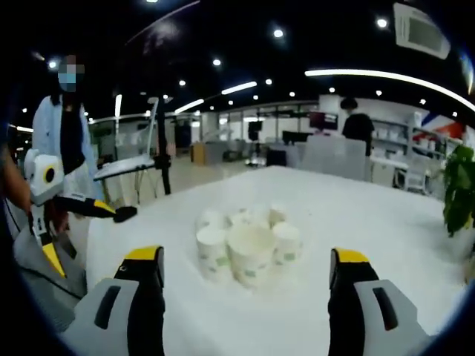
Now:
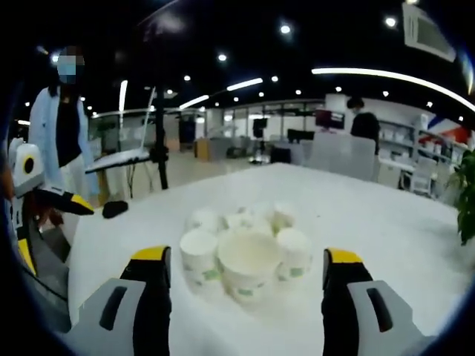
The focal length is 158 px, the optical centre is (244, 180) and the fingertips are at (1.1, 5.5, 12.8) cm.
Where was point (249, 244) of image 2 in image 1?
[252, 234]
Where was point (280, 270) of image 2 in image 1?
[276, 255]
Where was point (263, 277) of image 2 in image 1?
[264, 260]
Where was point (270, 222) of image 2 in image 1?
[267, 219]
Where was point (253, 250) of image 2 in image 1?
[255, 238]
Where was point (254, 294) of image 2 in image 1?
[256, 275]
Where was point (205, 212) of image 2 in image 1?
[212, 212]
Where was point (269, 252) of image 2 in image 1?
[266, 240]
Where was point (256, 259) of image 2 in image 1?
[258, 245]
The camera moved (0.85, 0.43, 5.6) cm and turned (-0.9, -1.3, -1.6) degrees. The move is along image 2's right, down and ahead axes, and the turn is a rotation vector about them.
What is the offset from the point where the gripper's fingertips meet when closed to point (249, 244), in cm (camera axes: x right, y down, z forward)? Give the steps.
In image 1: (252, 234)
Lens distortion: too large to triangulate
Estimated depth: about 18.0 cm
Right of the camera: about 0.6 cm
Down from the camera: about 7.8 cm
Offset = (right, down, depth) - fingertips = (0.6, 7.8, 18.0) - (1.1, 5.5, 12.8) = (-0.5, 2.3, 5.2) cm
Would the fingertips close on that exact spot? no
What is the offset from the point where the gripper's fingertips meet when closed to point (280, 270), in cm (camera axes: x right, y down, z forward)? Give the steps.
In image 1: (276, 255)
Lens distortion: too large to triangulate
Estimated depth: about 17.7 cm
Right of the camera: about 4.7 cm
Down from the camera: about 11.8 cm
Offset = (right, down, depth) - fingertips = (4.7, 11.8, 17.7) - (1.1, 5.5, 12.8) = (3.6, 6.3, 4.9) cm
Would the fingertips close on that exact spot? no
